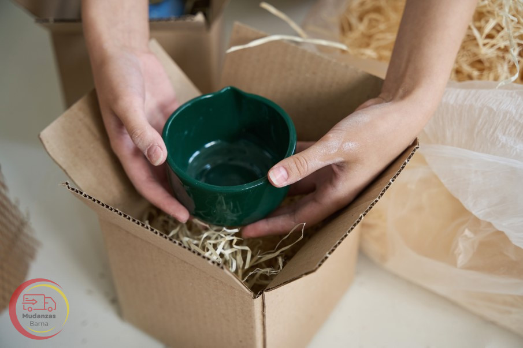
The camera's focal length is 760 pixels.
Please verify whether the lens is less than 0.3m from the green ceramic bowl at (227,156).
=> no
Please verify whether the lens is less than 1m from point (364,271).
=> yes
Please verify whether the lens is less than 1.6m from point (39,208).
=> yes
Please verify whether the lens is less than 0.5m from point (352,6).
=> no
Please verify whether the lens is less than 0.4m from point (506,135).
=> no
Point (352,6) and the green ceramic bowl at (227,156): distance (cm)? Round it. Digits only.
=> 26
